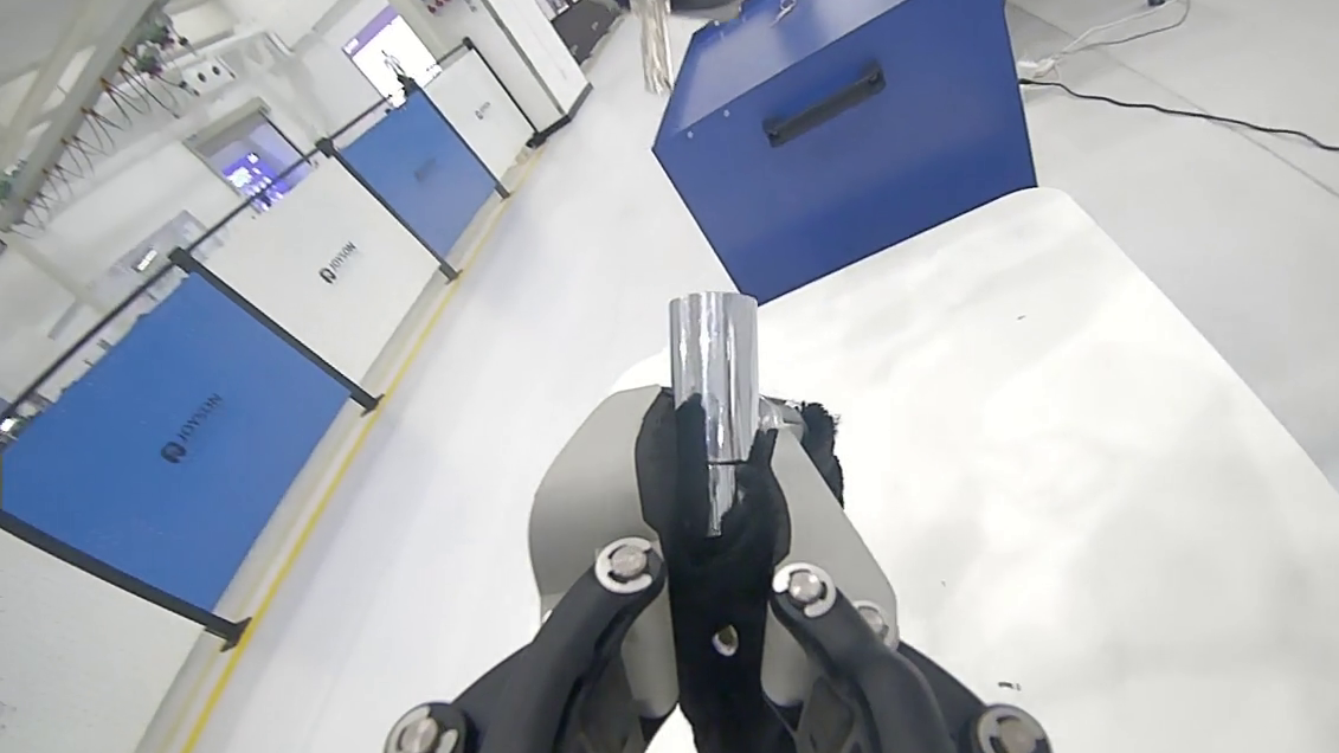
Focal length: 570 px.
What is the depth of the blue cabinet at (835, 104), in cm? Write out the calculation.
Actual size ~ 40.6 cm
Edge pixels: (667, 177), (1006, 30)
Size in the image = sqrt((1006 - 667)**2 + (177 - 30)**2) = 369 px
Depth = focal length * actual size / size in the image = 570 * 40.6 / 369 = 62.7 cm
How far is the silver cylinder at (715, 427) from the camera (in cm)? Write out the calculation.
Actual size ~ 5.1 cm
Edge pixels: (711, 291), (718, 529)
Size in the image = sqrt((718 - 711)**2 + (529 - 291)**2) = 238 px
Depth = focal length * actual size / size in the image = 570 * 5.1 / 238 = 12.2 cm
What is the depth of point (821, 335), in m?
0.641
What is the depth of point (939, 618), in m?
0.379
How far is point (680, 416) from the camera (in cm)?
11.9
